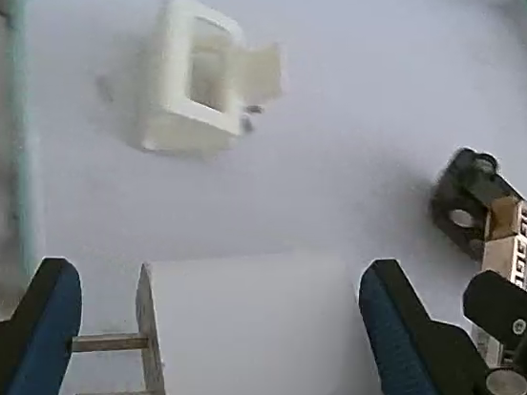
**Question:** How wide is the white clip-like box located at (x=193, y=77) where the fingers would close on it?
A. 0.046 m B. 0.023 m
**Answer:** A.

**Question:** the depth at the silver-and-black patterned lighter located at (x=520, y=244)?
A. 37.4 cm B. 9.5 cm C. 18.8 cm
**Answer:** C.

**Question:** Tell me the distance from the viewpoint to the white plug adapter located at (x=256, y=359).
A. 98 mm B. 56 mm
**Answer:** A.

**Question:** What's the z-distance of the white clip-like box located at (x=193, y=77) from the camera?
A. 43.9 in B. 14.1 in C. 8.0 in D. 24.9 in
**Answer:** C.

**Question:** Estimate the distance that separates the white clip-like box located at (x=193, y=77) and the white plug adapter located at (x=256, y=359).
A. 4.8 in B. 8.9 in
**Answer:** A.

